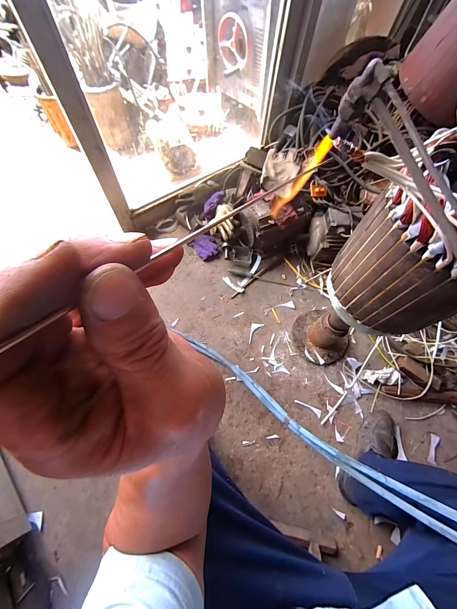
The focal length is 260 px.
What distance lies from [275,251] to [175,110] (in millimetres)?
840

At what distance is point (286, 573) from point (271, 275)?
0.849 meters

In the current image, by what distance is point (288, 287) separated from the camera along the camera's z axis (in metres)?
1.027

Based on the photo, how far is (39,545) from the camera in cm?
68.6

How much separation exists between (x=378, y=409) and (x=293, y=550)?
627 millimetres

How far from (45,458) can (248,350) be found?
33.75 inches

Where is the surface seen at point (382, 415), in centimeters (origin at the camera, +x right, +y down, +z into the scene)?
(48.5, 34.9, 81.2)

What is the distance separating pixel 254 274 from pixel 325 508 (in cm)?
78.3

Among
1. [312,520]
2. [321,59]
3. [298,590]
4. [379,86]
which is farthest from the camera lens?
[321,59]

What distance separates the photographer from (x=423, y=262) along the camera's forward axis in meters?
0.357

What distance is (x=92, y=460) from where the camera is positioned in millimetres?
88

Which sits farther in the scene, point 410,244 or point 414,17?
point 414,17

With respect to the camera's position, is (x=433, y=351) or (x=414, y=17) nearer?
(x=433, y=351)

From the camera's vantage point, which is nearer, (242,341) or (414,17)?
(242,341)

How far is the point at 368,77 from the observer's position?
216 millimetres

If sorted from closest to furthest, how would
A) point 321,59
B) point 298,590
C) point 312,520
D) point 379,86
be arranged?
1. point 379,86
2. point 298,590
3. point 312,520
4. point 321,59

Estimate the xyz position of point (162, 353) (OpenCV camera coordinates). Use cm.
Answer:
(-2.3, 1.7, 9.1)

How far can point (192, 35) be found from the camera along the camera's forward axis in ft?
4.349

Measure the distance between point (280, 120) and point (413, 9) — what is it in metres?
0.740

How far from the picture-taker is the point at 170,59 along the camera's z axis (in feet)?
4.456

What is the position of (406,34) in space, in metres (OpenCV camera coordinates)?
(0.771, -1.172, 1.115)

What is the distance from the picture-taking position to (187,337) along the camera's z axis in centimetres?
90.8

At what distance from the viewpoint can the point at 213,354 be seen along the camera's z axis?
0.871 metres
